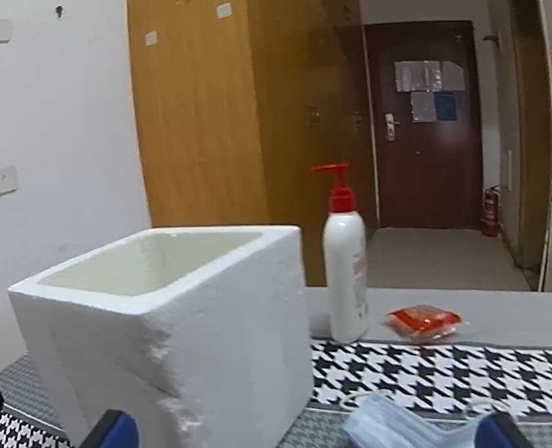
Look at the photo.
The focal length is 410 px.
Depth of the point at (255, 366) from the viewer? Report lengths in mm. 265
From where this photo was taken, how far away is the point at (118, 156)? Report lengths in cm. 162.8
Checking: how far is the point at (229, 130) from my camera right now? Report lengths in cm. 157.1
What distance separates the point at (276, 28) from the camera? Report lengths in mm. 1681
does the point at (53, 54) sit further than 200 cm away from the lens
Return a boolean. false
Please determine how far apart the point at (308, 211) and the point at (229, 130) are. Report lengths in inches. 26.2
